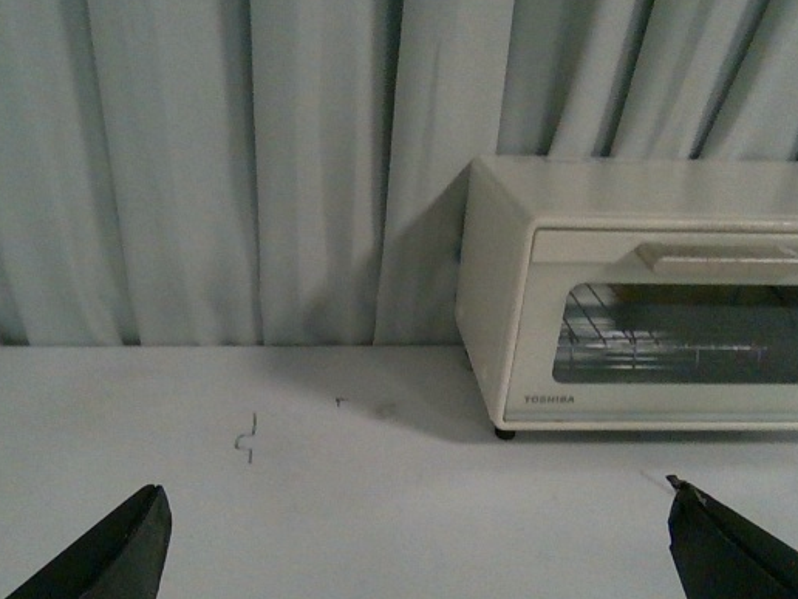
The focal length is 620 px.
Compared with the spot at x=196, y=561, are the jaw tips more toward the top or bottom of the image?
Top
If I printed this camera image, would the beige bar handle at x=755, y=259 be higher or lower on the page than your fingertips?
Higher
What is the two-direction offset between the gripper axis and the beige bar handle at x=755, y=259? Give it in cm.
Right 26.4 cm; down 7.8 cm
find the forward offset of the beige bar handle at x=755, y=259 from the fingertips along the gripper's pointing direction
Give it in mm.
313 mm
